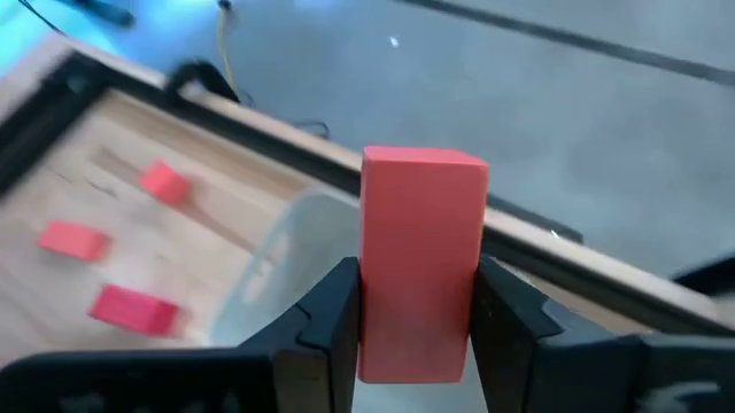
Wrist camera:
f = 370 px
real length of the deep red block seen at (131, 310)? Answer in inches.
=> ~2.6 inches
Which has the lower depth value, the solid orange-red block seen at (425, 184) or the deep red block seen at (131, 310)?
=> the solid orange-red block
